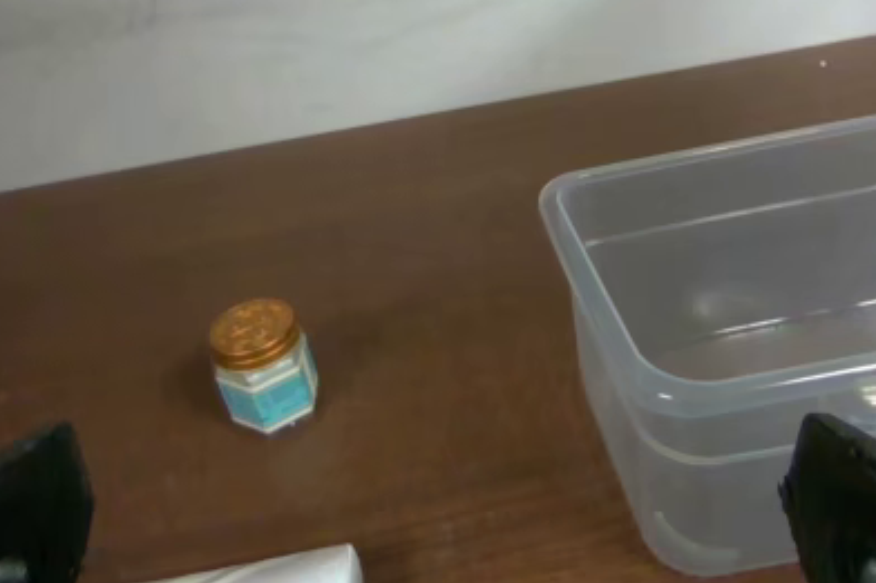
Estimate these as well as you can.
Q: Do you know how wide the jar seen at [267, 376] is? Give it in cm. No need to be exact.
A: 4 cm
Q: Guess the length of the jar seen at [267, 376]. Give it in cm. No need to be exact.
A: 6 cm
